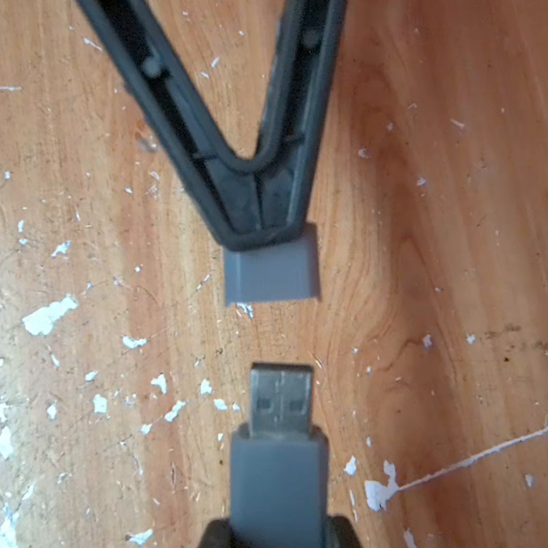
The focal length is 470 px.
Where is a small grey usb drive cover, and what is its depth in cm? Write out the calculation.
Pixel: (270, 275)
Edges: (225, 267), (317, 260)
Size in the image = sqrt((317 - 225)^2 + (267 - 260)^2) = 92 px
True size ≈ 1.8 cm
Depth = focal length * true size / size in the image = 470 * 1.8 / 92 = 9.2 cm
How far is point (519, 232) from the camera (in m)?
0.210
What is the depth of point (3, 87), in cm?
20.0
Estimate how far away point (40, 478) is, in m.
0.172
